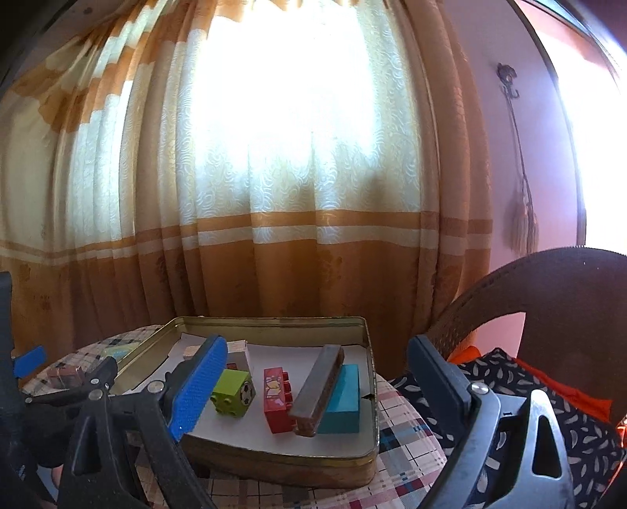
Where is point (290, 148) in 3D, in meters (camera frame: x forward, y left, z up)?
(0.490, 0.056, 0.276)

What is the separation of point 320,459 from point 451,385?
0.097 metres

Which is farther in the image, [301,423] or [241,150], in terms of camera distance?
[241,150]

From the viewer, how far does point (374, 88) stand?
0.415 metres

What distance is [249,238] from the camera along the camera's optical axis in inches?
22.88

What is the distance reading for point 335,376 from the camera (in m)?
0.189

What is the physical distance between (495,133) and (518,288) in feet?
1.306

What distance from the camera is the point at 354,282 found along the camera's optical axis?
50.4 centimetres

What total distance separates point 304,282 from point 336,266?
0.348 feet

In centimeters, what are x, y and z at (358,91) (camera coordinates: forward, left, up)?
(43.6, -9.8, 41.3)

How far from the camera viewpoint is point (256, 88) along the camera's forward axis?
17.17 inches

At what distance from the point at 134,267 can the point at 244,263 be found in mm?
423

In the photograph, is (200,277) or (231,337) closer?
(231,337)

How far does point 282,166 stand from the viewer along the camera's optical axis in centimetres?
49.5

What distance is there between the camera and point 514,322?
1.449ft

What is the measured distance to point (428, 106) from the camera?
333 millimetres

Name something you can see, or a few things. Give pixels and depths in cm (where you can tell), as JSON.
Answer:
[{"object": "teal brick", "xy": [343, 399], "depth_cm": 17.6}, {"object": "dark wicker chair", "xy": [549, 298]}, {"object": "green brick", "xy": [233, 394], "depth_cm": 19.3}, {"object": "brown harmonica", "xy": [319, 390], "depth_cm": 16.1}, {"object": "patterned cushion", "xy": [583, 430]}, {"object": "red brick", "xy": [278, 394], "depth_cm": 19.2}]

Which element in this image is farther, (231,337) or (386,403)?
(231,337)
